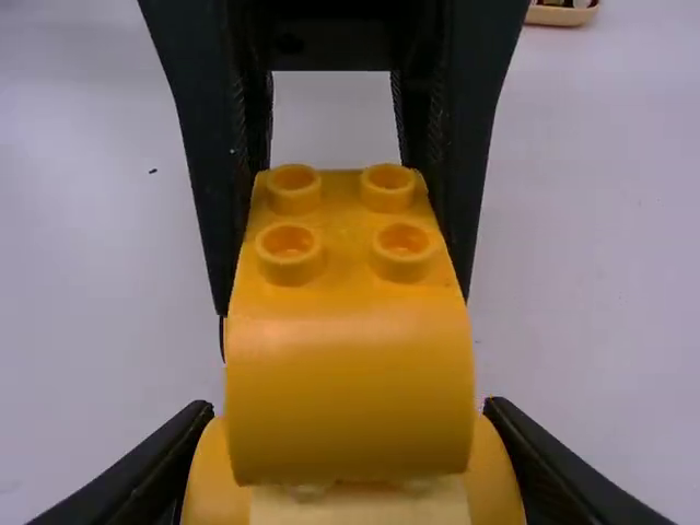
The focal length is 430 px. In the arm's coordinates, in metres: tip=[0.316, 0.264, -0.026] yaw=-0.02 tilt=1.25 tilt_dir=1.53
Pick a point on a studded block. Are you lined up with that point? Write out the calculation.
Studded block: at (350, 387)
Where the gripper would land, going straight down: (354, 424)
Gap right in the picture ≈ -0.004 m
Gap up in the picture ≈ -0.011 m, ignoring height (the point only appears above the landing spot because of the viewpoint)
Picture right, in the arm's axes = (cos(yaw), sin(yaw)) = (cos(-0.02), sin(-0.02)) = (1.000, -0.020)
Picture up, in the arm's axes = (-sin(yaw), cos(yaw)) = (0.020, 1.000)
Move = gap right × picture right + gap up × picture up = -0.004 × (1.000, -0.020) + (-0.011) × (0.020, 1.000) = (-0.004, -0.011) m
New position = tip + move = (0.316, 0.264) + (-0.004, -0.011) = (0.312, 0.253) m
Distance to move = √((-0.004)² + (-0.011)²) = 0.012 m
Lined up (within 0.02 m)? 0.012 < 0.02, so yes
